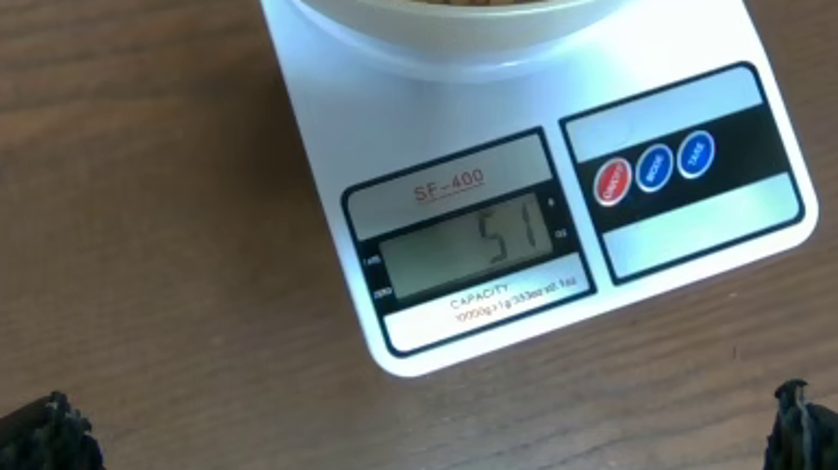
The remaining forward travel before the fingers are even with the digital scale near (564, 179) is five inches.
In camera coordinates, the display near (493, 238) has a depth of nine inches.
From the hand's current position, the display near (493, 238) is to the right.
